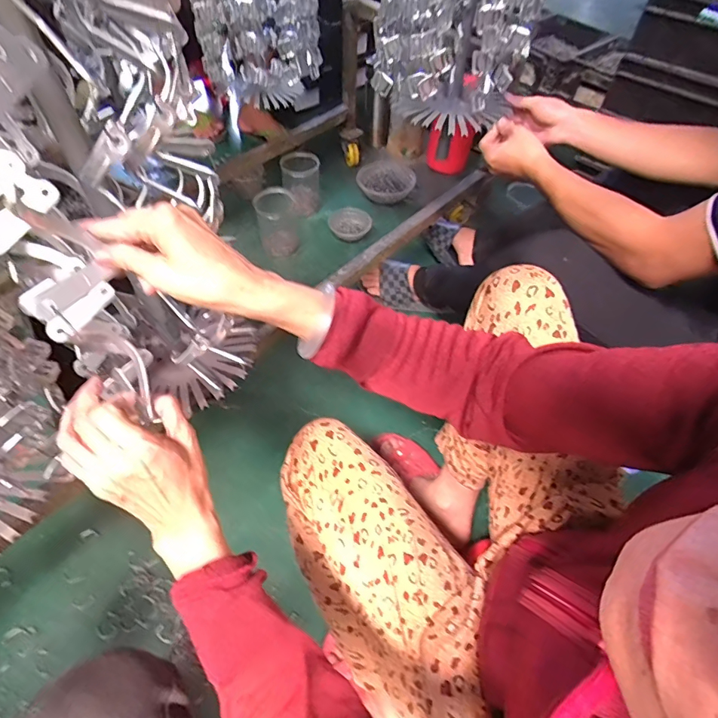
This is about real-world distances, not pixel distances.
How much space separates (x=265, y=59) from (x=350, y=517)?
89.6 cm

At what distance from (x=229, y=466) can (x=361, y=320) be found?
1.785 feet

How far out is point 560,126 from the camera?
0.75m

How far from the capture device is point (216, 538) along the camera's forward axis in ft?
1.17

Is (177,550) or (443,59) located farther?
(443,59)

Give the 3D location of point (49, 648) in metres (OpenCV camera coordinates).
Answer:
(-0.450, 0.421, 0.635)

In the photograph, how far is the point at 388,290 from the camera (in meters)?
1.02

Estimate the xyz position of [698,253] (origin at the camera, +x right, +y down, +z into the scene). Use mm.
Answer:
(368, -115, 474)

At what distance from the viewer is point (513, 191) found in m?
1.07

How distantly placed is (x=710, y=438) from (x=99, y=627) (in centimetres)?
79.3

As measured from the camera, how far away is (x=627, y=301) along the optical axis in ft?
1.88

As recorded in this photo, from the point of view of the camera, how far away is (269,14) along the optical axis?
842 mm

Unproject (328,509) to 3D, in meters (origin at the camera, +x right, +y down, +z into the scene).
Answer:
(-0.037, 0.181, 0.525)

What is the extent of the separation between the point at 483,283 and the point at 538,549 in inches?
12.57

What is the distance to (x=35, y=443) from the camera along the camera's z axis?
0.40 metres

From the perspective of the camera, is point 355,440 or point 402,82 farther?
point 402,82

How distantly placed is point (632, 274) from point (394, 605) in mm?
486

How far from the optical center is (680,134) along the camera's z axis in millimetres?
666

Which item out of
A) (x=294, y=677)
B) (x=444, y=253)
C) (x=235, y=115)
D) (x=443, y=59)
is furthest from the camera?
(x=235, y=115)

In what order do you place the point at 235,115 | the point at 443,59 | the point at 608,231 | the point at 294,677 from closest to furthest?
the point at 294,677 → the point at 608,231 → the point at 443,59 → the point at 235,115

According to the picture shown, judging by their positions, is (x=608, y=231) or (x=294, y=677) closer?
(x=294, y=677)

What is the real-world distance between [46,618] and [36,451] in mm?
430

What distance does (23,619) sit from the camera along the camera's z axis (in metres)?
0.66
